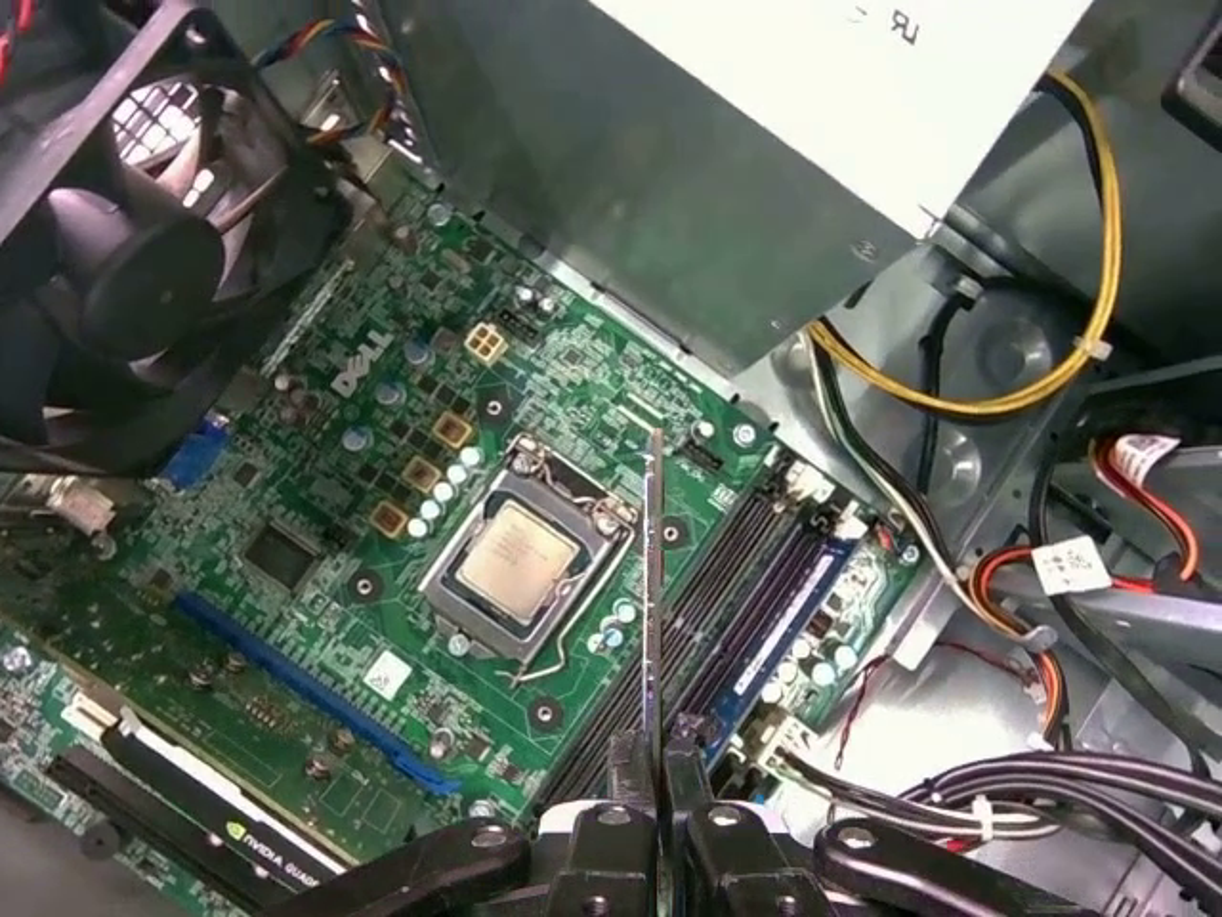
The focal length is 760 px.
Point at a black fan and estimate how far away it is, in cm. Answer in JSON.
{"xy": [149, 276], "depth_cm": 15.5}
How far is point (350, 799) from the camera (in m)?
0.206
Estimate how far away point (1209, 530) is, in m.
0.235
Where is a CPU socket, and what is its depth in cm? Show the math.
Location: (537, 549)
Opposite edges: (474, 641), (584, 475)
Apparent size = sqrt((584 - 474)**2 + (641 - 475)**2) = 199 px
Physical size ~ 6.7 cm
Distance from the camera = focal length * physical size / apparent size = 760 * 6.7 / 199 = 25.6 cm
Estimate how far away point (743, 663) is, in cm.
25.6
